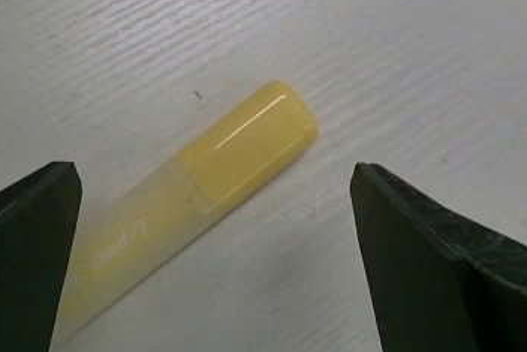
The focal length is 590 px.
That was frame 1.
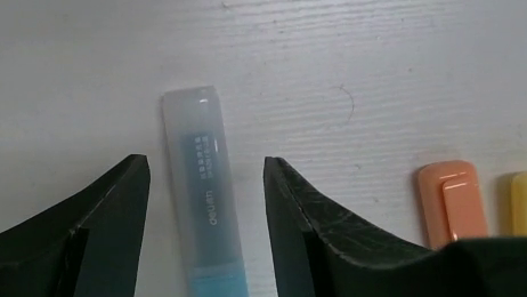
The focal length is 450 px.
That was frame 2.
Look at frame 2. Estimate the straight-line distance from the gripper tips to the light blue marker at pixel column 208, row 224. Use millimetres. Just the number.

43

